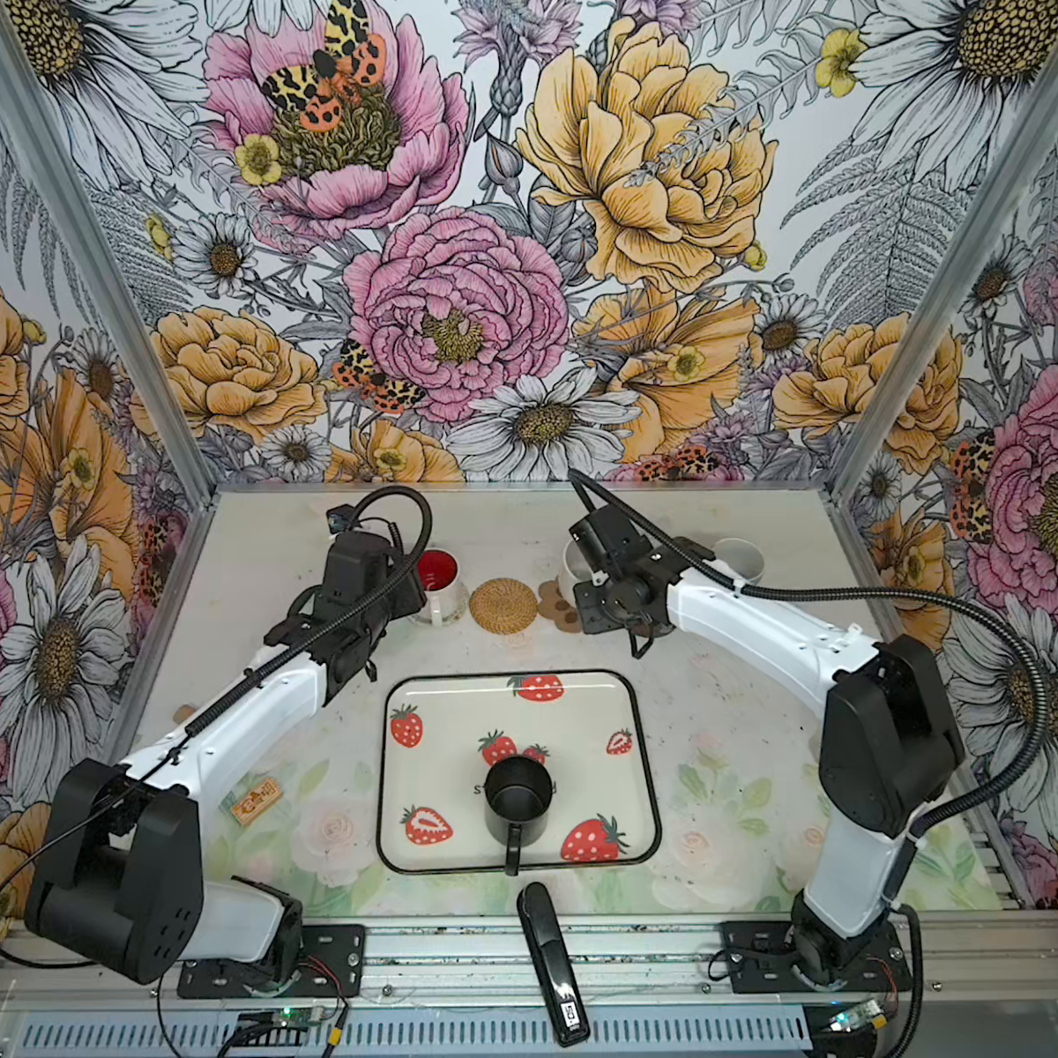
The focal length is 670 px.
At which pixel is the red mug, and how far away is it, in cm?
(443, 588), 99.2 cm
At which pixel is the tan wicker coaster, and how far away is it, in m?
(504, 607), 1.070 m
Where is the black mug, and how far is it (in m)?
(517, 791), 0.867 m
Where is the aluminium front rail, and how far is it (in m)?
(404, 958), 0.766 m
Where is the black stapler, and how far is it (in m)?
(549, 949), 0.716 m
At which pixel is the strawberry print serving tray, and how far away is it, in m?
(442, 733), 0.931 m
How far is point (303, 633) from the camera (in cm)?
62.8
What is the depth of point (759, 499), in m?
1.274
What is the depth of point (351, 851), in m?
0.832
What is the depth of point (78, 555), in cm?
90.7
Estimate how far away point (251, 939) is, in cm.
61.4
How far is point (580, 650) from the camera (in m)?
1.032
